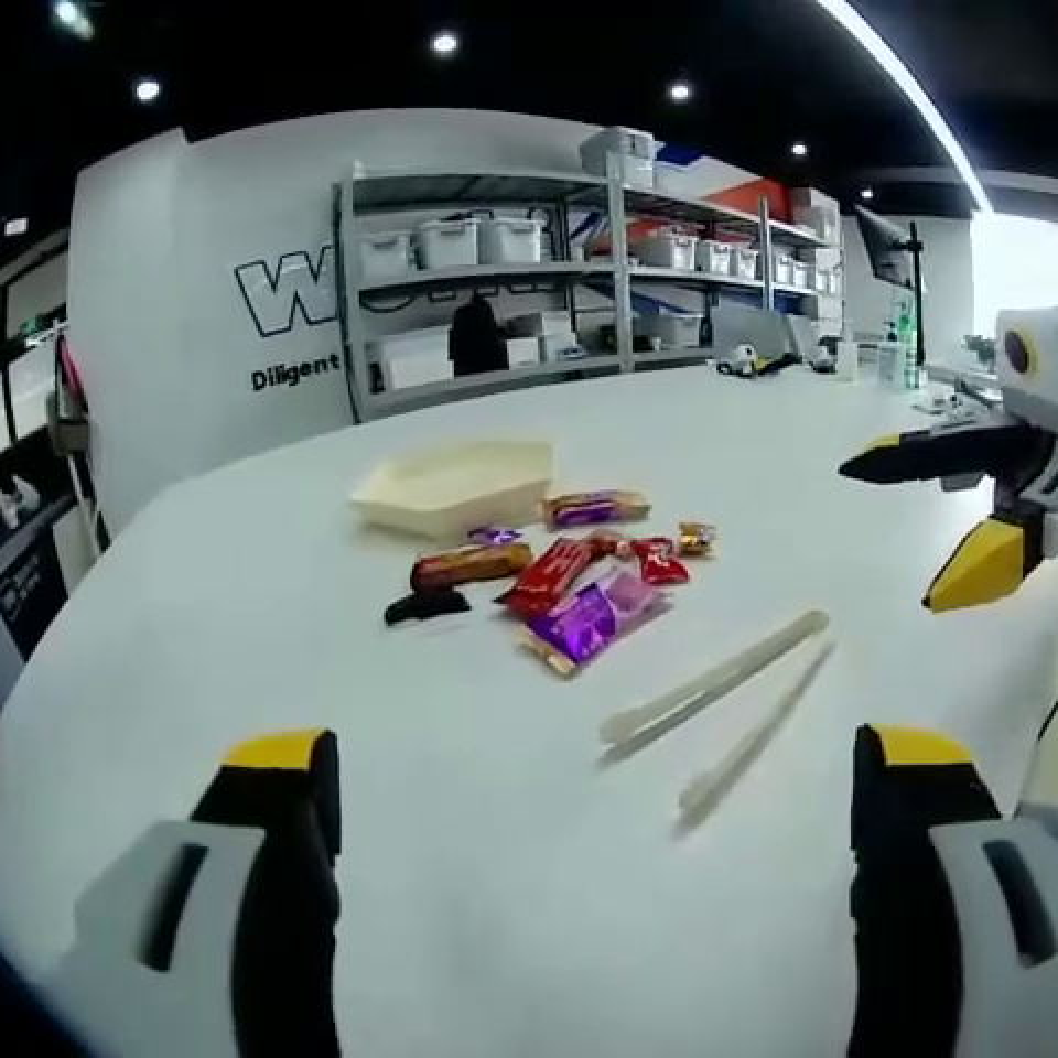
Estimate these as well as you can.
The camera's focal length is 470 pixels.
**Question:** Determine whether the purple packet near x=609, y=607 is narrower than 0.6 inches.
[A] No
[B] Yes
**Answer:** A

